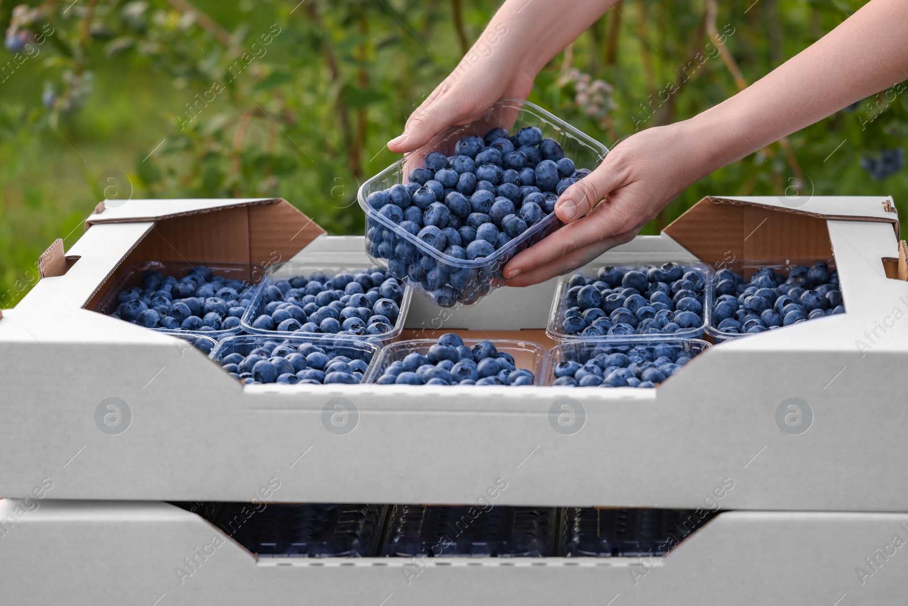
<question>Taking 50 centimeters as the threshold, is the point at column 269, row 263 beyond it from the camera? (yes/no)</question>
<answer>yes</answer>
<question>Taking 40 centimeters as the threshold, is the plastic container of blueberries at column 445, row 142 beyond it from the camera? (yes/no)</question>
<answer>yes</answer>
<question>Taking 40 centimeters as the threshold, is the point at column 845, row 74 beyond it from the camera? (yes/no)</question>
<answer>yes</answer>
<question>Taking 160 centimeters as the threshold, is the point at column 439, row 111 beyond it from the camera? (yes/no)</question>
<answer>no</answer>
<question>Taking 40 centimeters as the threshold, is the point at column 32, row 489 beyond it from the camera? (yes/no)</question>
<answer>yes</answer>
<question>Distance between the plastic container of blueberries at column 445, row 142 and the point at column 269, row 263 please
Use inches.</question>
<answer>6.6 inches</answer>
